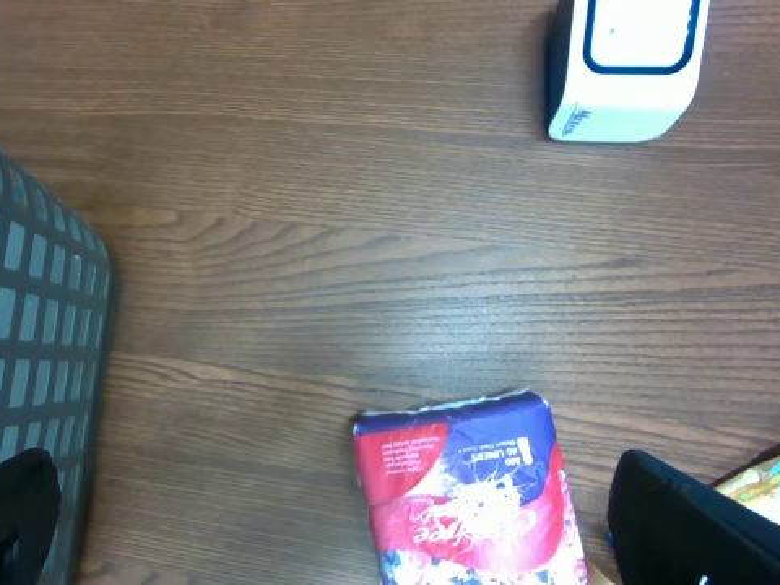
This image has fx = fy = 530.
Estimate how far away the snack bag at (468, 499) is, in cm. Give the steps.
Actual span ≈ 12.8 cm
Opposite edges: (371, 514), (566, 485)
Span in the image = √((566 - 371)² + (514 - 485)²) = 197 px
Depth = focal length · actual span / span in the image = 530 · 12.8 / 197 = 34.4 cm
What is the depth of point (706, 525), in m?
0.069
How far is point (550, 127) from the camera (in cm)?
42.1
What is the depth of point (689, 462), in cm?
38.4
